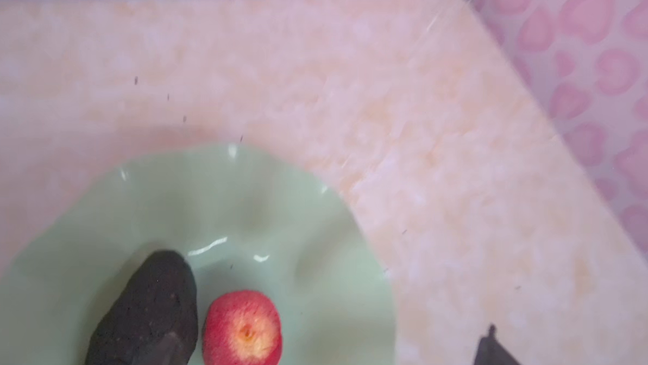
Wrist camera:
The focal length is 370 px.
- If something struck the dark avocado on its right as seen in the photo, would the dark avocado move toward the middle or the edge of the frame?
= the edge
- Swinging the camera right or left would put the dark avocado closer to the centre of view. Which is it?
= left
